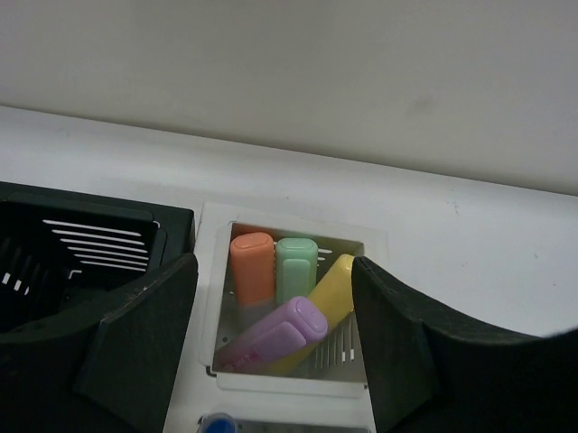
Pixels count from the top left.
The forward distance from the fingertips along the gripper's axis to the black organizer @ (81, 248) is 4 cm.
The left-right offset of the white organizer @ (293, 383) with respect to the end effector is 1 cm right.
For alignment with the black organizer @ (81, 248), the direction of travel is left.
Distance from the claw tips to the orange-capped is estimated at 4 cm.
Relative to the camera, the white organizer @ (293, 383) sits at a depth of 16 cm.
